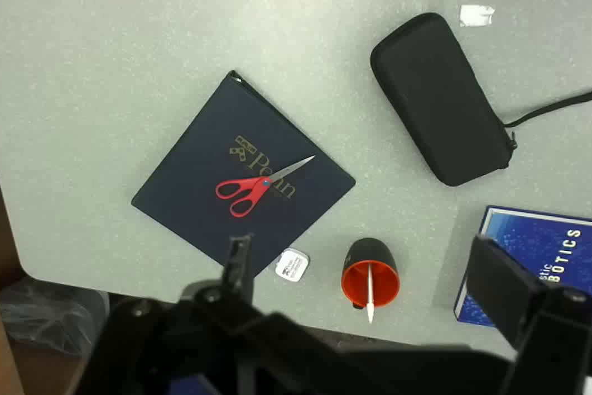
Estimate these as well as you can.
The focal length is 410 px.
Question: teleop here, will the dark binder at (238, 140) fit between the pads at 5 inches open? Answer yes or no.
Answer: No

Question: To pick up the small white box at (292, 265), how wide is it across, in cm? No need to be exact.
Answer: Around 5 centimeters

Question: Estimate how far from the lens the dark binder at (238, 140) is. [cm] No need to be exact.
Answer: Around 64 centimeters

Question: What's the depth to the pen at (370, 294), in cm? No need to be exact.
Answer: Around 65 centimeters

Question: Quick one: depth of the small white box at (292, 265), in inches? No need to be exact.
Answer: Around 29 inches

